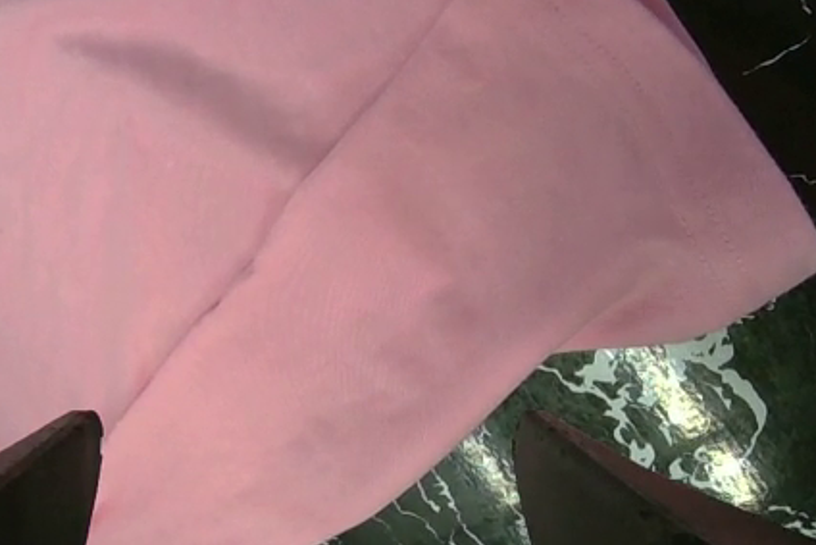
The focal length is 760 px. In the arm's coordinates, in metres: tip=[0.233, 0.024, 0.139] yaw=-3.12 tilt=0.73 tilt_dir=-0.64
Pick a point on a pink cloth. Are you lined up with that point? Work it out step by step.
Pink cloth: pixel (264, 153)
Going straight down, the gripper lands at: (515, 260)
Error right in the picture ≈ -0.104 m
Error up in the picture ≈ 0.018 m
Picture right, in the arm's axes = (cos(yaw), sin(yaw)) = (cos(-3.12), sin(-3.12)) = (-1.000, -0.022)
Picture up, in the arm's axes = (-sin(yaw), cos(yaw)) = (0.022, -1.000)
Move = error right × picture right + error up × picture up = -0.104 × (-1.000, -0.022) + 0.018 × (0.022, -1.000) = (0.104, -0.016) m
Target = tip + move = (0.233, 0.024) + (0.104, -0.016) = (0.337, 0.008) m
Length of the move = √(0.104² + (-0.016)²) = 0.105 m
Lined up (within 0.02 m)? 0.105 ≥ 0.02, so no
